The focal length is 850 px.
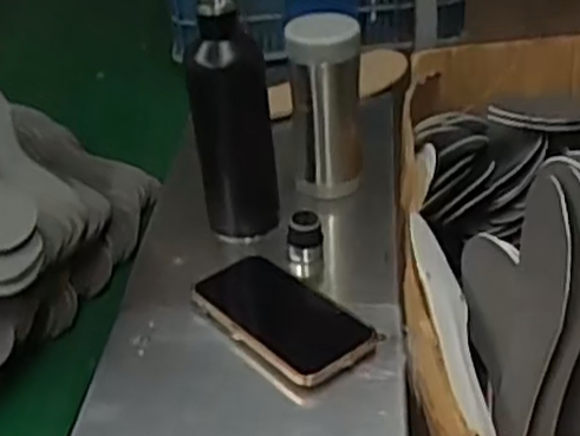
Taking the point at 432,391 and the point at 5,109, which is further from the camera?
the point at 5,109

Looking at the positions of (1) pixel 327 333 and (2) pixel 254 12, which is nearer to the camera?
(1) pixel 327 333

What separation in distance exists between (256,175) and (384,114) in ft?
0.962

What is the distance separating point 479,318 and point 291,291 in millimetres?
170

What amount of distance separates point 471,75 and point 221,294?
0.462m

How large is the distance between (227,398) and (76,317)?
0.192 metres

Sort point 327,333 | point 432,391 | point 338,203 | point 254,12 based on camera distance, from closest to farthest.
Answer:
point 432,391 < point 327,333 < point 338,203 < point 254,12

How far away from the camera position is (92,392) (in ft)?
2.178

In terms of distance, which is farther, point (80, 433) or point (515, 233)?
point (515, 233)

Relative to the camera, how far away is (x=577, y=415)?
0.585 m

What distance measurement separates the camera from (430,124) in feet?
2.800

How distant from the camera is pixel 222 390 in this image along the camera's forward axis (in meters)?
0.658

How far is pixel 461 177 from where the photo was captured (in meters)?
0.869

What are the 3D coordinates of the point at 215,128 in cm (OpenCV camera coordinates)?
(-6.6, -7.9, 75.5)

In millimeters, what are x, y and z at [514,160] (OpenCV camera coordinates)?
(230, -59, 869)

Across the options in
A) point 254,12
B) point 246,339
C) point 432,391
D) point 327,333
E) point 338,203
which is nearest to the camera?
point 432,391

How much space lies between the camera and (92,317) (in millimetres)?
779

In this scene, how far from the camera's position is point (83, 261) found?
788 millimetres

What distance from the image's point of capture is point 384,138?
3.485ft

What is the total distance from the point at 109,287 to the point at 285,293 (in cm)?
16.9

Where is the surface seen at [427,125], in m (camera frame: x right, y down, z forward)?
(0.137, -0.092, 0.851)

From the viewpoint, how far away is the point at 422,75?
0.979m

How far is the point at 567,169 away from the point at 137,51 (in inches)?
36.23
